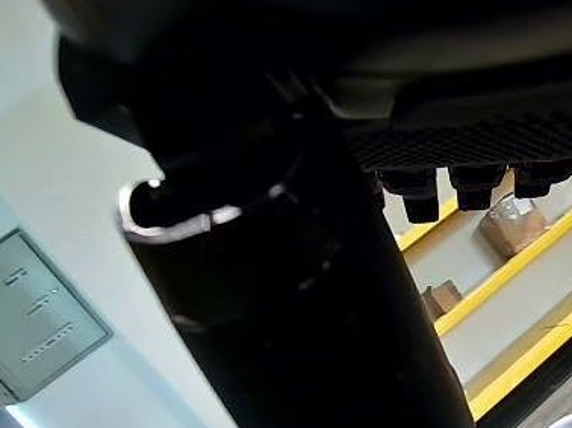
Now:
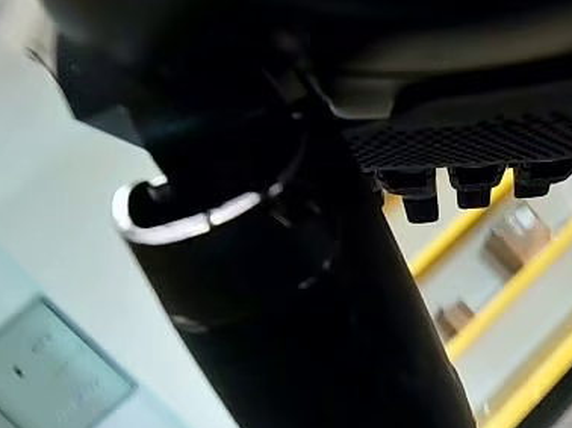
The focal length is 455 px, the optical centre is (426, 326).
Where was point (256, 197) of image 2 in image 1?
moved
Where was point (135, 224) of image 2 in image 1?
on the gripper
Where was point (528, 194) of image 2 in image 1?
on the gripper
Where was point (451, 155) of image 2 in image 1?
on the gripper
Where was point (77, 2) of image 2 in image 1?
on the gripper
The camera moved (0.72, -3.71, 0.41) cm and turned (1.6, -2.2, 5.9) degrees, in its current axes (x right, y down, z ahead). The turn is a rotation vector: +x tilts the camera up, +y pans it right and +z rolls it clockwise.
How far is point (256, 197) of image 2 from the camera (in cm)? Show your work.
In image 1: it moved, so can't triangulate
Depth ~ 4.8 cm
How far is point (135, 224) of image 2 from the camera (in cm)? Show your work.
In image 1: it moves with the camera, so can't triangulate
Depth ~ 5.0 cm
